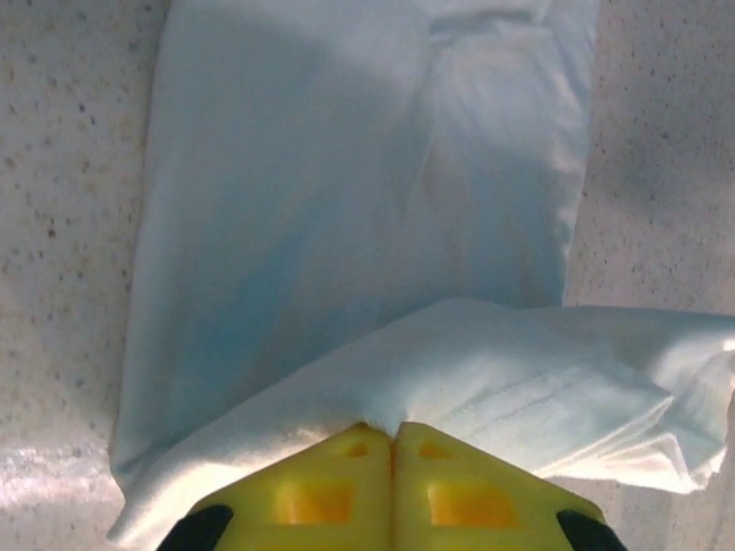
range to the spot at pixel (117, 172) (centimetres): 19
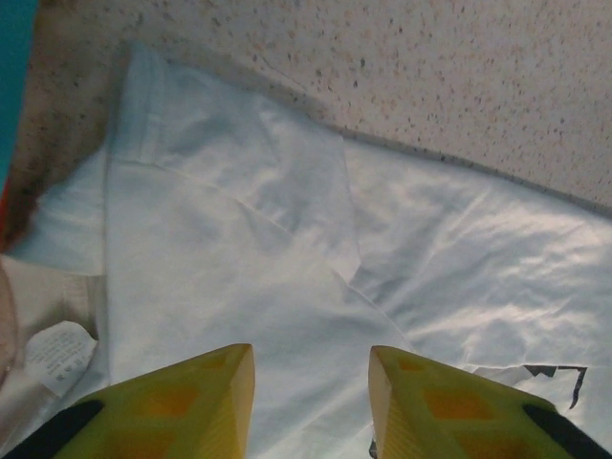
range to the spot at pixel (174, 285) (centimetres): 18
